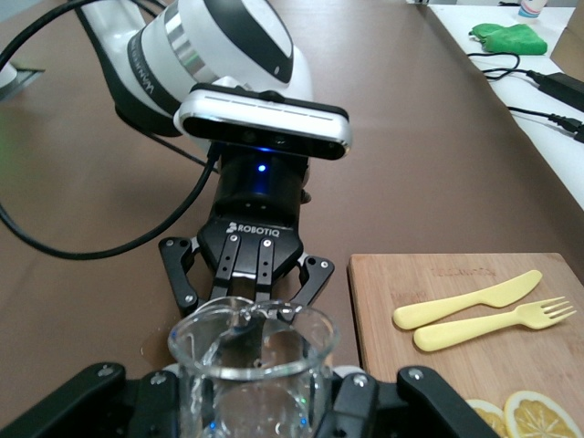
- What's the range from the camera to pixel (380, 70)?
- 29.8 inches
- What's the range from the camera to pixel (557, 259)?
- 15.3 inches
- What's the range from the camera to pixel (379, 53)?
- 32.5 inches
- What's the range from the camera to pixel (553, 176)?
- 20.4 inches
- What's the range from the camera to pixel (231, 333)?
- 5.8 inches
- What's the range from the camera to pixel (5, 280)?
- 14.8 inches
